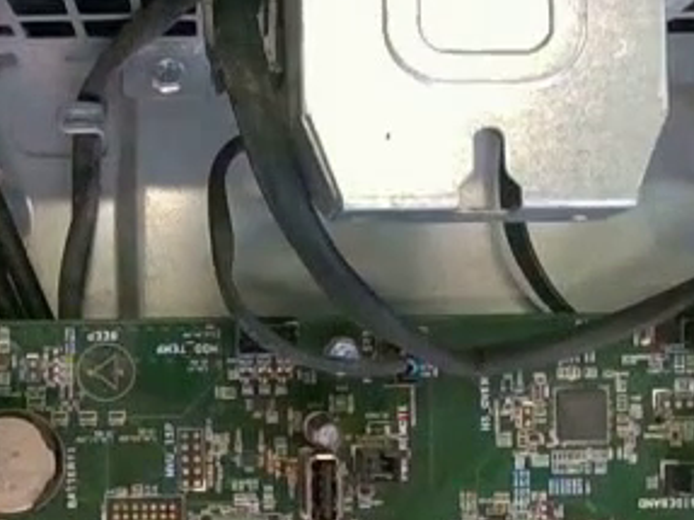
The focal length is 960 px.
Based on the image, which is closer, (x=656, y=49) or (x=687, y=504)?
(x=656, y=49)

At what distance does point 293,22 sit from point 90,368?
0.10 meters

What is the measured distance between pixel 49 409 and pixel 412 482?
0.259ft

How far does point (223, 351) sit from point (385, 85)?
90 millimetres

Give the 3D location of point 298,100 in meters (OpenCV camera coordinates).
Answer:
(-0.007, -0.021, 0.131)

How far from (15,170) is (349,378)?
0.296ft

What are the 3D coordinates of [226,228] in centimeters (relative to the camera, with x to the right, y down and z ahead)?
(-2.7, -0.7, 21.3)

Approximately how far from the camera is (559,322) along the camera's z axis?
8.39 inches

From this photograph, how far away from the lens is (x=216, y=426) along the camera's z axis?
201 millimetres

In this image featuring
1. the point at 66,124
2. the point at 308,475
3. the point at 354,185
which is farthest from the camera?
the point at 66,124

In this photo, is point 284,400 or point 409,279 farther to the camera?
point 409,279

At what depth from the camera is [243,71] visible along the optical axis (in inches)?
5.51

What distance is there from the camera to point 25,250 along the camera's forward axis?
21.4cm

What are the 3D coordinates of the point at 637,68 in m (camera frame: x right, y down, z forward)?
(0.037, -0.025, 0.134)

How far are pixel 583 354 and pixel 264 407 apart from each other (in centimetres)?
7.0

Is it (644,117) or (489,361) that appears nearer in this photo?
(644,117)

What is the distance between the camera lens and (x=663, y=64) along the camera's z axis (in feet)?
0.44

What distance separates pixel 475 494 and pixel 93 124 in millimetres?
117

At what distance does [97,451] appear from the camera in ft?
0.65

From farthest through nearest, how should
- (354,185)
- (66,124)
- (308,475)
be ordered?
(66,124) > (308,475) > (354,185)

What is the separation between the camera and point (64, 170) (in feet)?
0.72

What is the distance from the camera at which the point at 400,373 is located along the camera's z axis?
20.7cm

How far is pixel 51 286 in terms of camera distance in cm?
21.4
